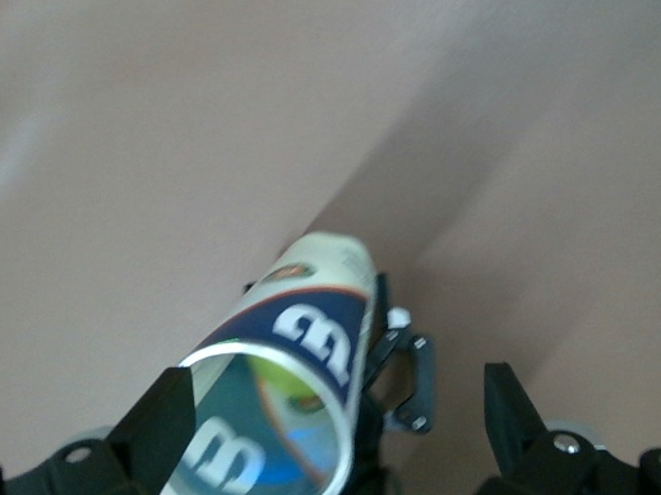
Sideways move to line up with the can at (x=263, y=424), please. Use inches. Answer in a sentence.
Centering the tool tip on the can at (x=263, y=424) calls for a sideways translation of 1.1 inches to the left.
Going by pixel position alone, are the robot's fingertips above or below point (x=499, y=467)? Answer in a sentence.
In the photo, the robot's fingertips are above point (x=499, y=467).
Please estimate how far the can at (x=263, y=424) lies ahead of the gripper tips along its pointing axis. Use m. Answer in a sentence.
In the pointing direction, the distance still to close between the jaws and the can at (x=263, y=424) is 0.009 metres.
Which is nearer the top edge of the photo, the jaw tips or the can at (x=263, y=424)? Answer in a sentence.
The jaw tips are nearer the top of the photo than the can at (x=263, y=424).
